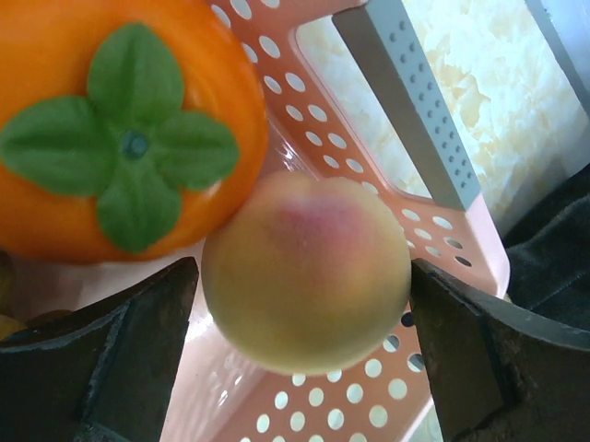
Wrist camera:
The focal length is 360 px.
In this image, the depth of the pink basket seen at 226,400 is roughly 8 inches.
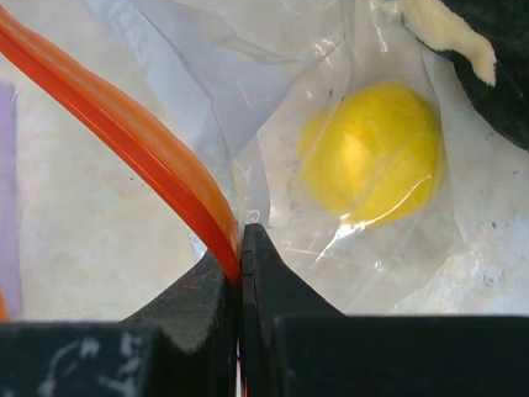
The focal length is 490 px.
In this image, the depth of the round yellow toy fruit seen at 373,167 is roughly 11 inches.
